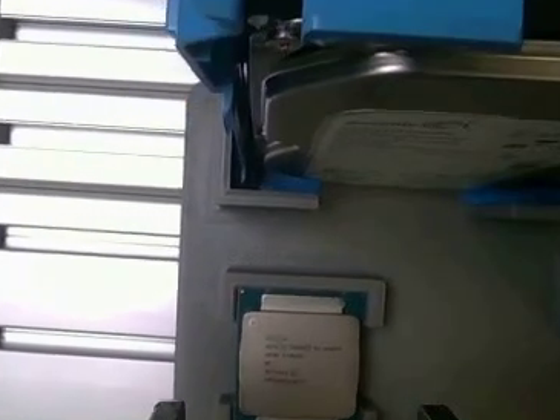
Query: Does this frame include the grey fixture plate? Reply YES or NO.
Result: YES
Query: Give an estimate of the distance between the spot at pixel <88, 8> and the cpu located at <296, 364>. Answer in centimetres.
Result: ~15.5 centimeters
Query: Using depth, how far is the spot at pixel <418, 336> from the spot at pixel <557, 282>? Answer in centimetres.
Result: 5.5 centimeters
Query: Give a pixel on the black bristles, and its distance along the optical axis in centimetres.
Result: No black bristles in view, so I can't say.
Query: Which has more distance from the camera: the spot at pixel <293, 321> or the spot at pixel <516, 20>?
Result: The more distant is the spot at pixel <293, 321>.
